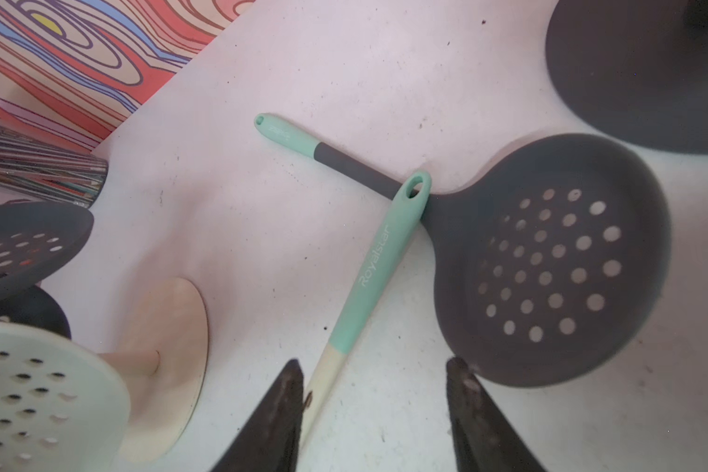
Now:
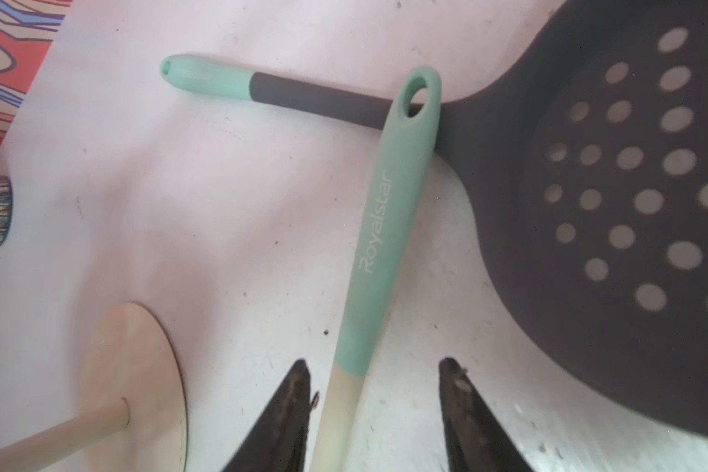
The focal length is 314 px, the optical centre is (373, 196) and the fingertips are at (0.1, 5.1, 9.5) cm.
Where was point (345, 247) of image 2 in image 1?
[352, 270]
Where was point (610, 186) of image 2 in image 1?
[507, 265]
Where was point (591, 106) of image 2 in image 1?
[510, 218]
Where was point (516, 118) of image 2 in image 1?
[473, 214]
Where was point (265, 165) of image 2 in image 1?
[311, 203]
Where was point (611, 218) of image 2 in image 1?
[504, 283]
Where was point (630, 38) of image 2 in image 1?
[532, 185]
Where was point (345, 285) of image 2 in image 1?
[345, 296]
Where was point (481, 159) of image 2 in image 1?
[448, 234]
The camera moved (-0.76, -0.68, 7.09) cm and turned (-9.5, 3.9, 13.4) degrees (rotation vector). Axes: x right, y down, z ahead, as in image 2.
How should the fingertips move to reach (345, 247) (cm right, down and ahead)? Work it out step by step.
Match in image 1: (352, 270)
Lens distortion: small, but non-square pixels can throw off triangulation
Depth ~ 15.5 cm
Right of the camera = (x - centre x) * depth / focal length = (345 - 373) * 15.5 / 314 = -1.4 cm
Down from the camera = (y - centre y) * depth / focal length = (247 - 196) * 15.5 / 314 = 2.5 cm
From the fingertips = (right, down, depth) - fingertips = (-1.4, 2.5, 15.5) - (0.1, 5.1, 9.5) = (-1.5, -2.6, 6.0) cm
Between the fingers? no
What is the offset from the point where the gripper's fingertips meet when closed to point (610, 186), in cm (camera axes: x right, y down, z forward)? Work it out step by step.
Match in image 1: (507, 265)
Lens distortion: small
Without the rotation = (507, 265) rotated by (9.5, -3.9, -13.4) degrees = (487, 182)
Shift in x = 487 - 610 = -123 px
Pixels from centre = 487 - 373 = 114 px
Depth = (focal length * move right - pixels from centre * move ahead) / shift = (314 * (-0.76) - 114 * 7.09) / (-123) = (-238.64 - 808.26) / (-123) = -1046.9 / (-123) = 8.5 cm
Right of the camera = (x - centre x) * depth / focal length = (610 - 373) * 8.5 / 314 = 6.4 cm
Down from the camera = (y - centre y) * depth / focal length = (186 - 196) * 8.5 / 314 = -0.3 cm
From the fingertips = (right, down, depth) - fingertips = (6.4, -0.3, 8.5) - (0.1, 5.1, 9.5) = (6.3, -5.4, -1.0) cm
Between the fingers? no
